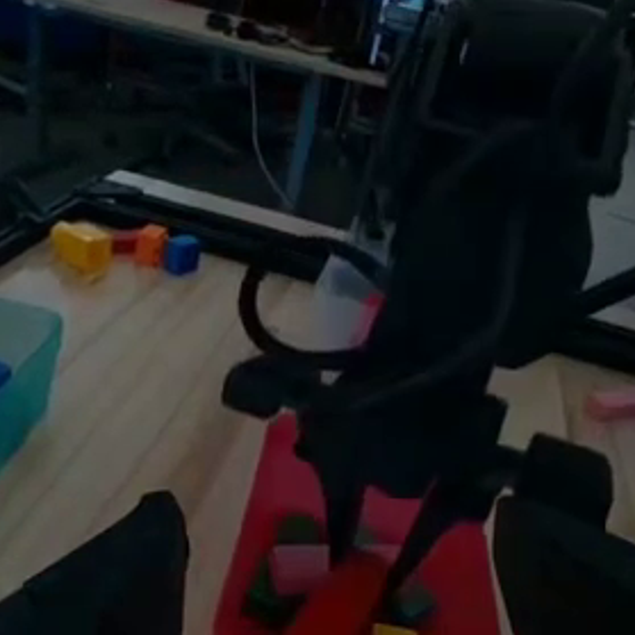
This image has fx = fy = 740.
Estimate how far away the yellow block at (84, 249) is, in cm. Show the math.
True size ≈ 6.4 cm
Endpoints: (50, 232), (109, 261)
Size in pixels = √((109 - 50)² + (261 - 232)²) = 66 px
Distance from the camera = focal length × true size / size in pixels = 740 × 6.4 / 66 = 71.8 cm
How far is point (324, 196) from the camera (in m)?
3.356
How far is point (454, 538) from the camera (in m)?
0.421
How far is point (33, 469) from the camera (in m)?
0.459
